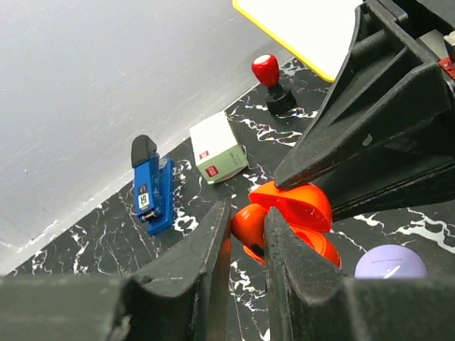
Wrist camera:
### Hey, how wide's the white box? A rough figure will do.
6 cm.

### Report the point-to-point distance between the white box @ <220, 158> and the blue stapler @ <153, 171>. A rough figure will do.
10 cm.

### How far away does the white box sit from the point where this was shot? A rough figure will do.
43 cm.

